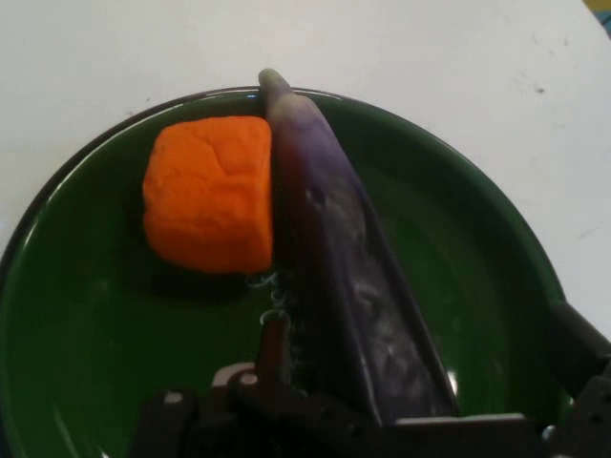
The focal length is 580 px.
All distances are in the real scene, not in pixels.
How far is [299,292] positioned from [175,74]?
13.7 centimetres

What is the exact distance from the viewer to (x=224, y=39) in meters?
0.32

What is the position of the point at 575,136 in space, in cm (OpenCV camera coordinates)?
(15.9, -5.4, 34.5)

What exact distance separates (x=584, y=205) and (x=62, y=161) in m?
0.27

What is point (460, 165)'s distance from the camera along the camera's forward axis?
277 mm

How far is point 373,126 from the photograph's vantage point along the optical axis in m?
0.28

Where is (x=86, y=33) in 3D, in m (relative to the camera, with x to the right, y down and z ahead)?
(-0.114, -0.101, 0.304)

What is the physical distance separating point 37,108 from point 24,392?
13.9 cm

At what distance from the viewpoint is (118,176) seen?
0.24 meters

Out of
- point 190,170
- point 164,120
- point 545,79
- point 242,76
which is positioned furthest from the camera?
point 545,79

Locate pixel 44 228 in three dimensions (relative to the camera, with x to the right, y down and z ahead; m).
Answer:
(-0.098, 0.000, 0.219)

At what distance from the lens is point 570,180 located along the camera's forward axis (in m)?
0.33

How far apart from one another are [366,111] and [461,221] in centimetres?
7.1

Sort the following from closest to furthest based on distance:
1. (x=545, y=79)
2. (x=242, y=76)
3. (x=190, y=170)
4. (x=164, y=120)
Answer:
(x=190, y=170) → (x=164, y=120) → (x=242, y=76) → (x=545, y=79)

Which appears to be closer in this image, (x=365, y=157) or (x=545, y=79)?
(x=365, y=157)

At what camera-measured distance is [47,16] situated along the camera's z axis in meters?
0.30

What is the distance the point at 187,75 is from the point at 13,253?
137 millimetres

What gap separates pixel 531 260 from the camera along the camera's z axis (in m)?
0.27

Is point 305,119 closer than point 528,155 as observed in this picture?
Yes

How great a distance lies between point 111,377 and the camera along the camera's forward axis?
0.22 metres

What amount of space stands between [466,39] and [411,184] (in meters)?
0.14

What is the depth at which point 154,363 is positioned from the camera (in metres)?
0.23
